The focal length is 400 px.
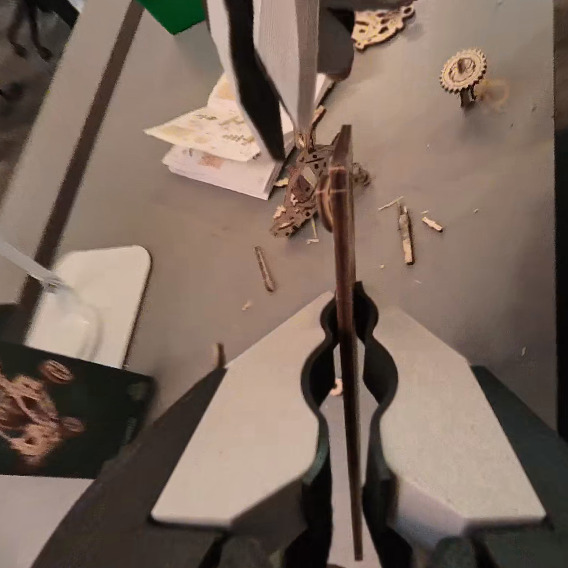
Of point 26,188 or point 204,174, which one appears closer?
point 204,174

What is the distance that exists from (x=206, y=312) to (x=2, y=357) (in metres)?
0.151

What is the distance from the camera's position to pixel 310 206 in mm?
362

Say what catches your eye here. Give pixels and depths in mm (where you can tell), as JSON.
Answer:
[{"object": "black box", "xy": [2, 408], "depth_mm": 319}, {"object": "gear", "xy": [463, 71], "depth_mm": 305}, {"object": "partly built wooden model", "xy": [292, 206], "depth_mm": 359}, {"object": "grey table", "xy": [469, 319], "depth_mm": 260}, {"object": "booklet", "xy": [215, 154]}, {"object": "thin wooden sheet", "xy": [345, 242], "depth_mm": 104}]

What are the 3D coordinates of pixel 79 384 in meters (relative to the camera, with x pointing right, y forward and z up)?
(-0.161, 0.351, -0.084)

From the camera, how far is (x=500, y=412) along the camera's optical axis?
74 millimetres

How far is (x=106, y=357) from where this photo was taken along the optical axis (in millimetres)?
443

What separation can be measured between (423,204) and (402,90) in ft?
0.413

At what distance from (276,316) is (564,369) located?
0.733 ft

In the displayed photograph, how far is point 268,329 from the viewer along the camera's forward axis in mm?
350

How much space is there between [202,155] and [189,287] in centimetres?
15.3

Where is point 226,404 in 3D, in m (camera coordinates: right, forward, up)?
(-0.011, 0.085, -0.026)

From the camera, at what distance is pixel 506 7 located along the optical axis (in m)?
0.348

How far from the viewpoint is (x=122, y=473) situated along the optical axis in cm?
7.3

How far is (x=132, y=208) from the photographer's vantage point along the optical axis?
531mm

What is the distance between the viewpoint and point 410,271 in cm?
29.9
